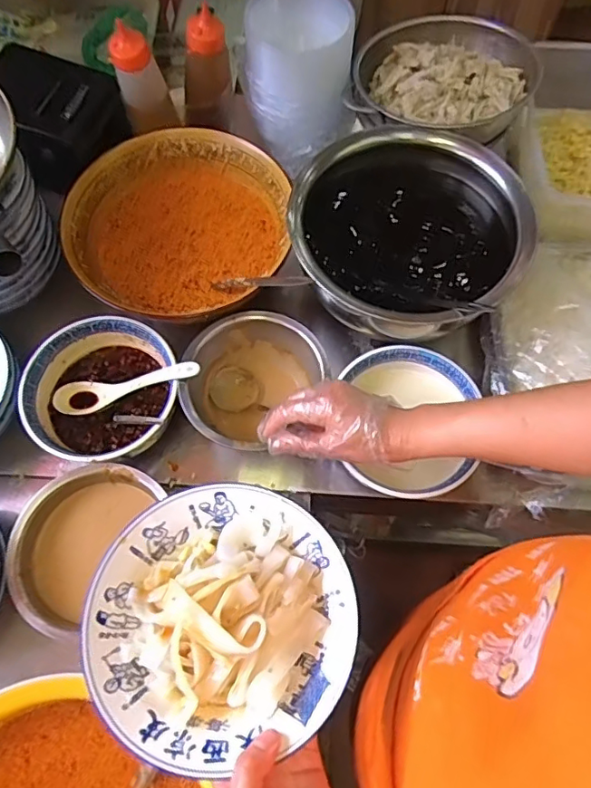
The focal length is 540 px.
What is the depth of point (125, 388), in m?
0.639
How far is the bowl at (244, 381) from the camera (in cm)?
67.1
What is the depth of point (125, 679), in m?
0.388
